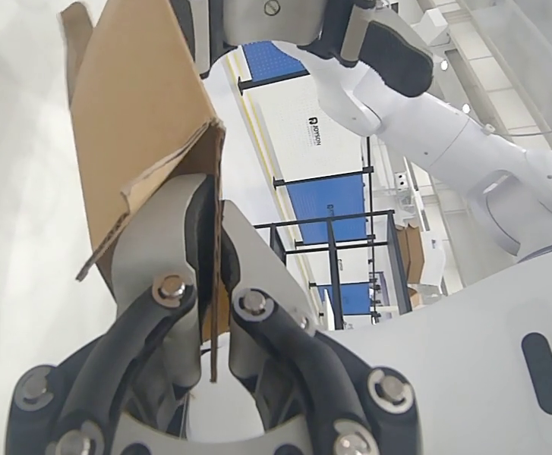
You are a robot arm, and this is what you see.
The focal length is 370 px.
Estimate depth: the point at (219, 263).
Approximately 0.3 ft
Please tell me the depth of the point at (365, 189) as seen from the camera.
Approximately 13.5 ft
Please compare the point at (462, 36) and the point at (236, 141) and say which is nearer to the camera.
The point at (236, 141)
What distance separates the point at (547, 13) from the camera?
Approximately 14.0 ft
From where this photo was taken, how far away is the point at (522, 51)?
Approximately 15.4 ft
From where this photo was taken, how far away is the point at (403, 299)?
Approximately 6.1 ft
What's the length of the vector from the point at (219, 263) to the point at (462, 36)?
Approximately 20.9 ft
How far is the point at (547, 13) to the point at (365, 189)?
Approximately 9.6 ft
